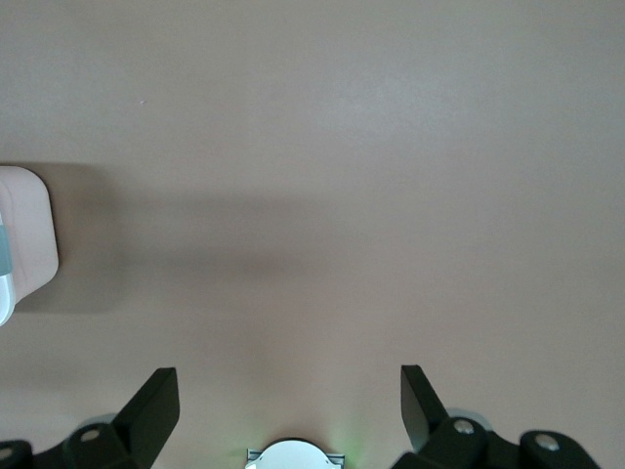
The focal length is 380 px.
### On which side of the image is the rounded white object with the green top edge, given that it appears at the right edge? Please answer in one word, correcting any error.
Left

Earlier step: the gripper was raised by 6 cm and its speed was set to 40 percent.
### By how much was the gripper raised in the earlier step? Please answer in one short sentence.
The gripper was raised by 6 cm.

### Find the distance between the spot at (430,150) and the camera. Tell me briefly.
The depth is 57.1 centimeters.

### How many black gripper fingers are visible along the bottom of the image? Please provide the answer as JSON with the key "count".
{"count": 2}

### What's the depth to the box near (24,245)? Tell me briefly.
52.6 centimeters from the camera.

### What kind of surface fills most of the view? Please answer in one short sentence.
Most of the view is filled by a plain, smooth, greyish-beige surface.

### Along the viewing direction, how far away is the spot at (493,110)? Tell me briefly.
55.4 centimeters.

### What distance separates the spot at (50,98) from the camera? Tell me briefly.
Roughly 56.7 centimeters.

